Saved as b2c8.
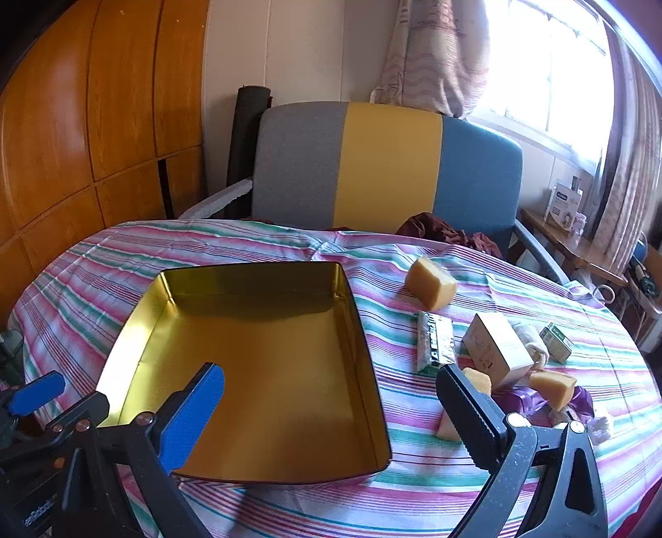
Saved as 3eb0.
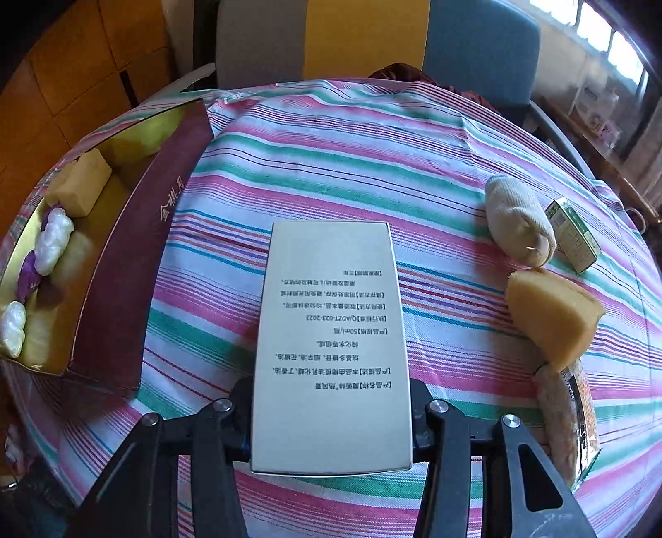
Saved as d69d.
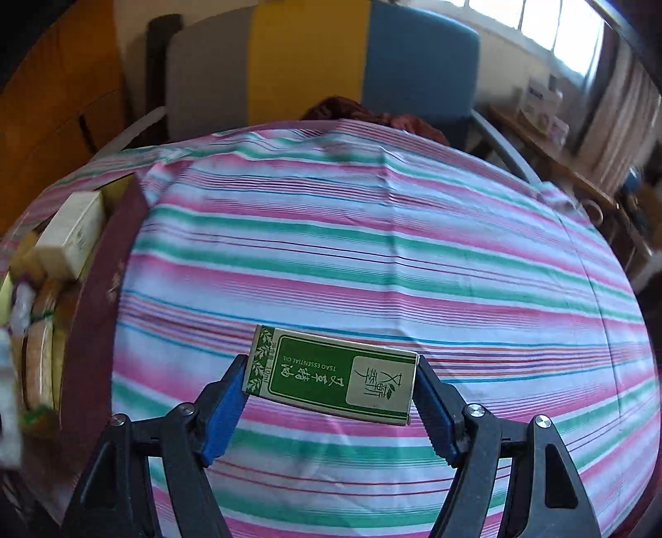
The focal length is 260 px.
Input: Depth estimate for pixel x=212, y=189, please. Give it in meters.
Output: 0.260
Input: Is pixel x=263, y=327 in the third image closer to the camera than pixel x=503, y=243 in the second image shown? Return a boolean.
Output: true
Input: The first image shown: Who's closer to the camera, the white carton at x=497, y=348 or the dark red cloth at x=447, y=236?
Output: white carton
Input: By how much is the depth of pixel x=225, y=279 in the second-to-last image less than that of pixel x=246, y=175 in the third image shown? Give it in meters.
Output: 0.129
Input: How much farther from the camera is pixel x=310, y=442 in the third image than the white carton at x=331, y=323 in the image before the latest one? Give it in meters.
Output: 0.052
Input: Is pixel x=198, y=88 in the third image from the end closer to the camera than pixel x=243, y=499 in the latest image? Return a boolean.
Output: false
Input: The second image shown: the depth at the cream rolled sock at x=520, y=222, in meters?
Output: 0.132
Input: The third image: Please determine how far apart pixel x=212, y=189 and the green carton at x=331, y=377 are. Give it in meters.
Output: 0.263
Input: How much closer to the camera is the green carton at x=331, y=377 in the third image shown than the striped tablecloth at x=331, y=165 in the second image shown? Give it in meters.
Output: 0.107
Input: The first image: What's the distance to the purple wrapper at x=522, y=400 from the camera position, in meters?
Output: 0.198
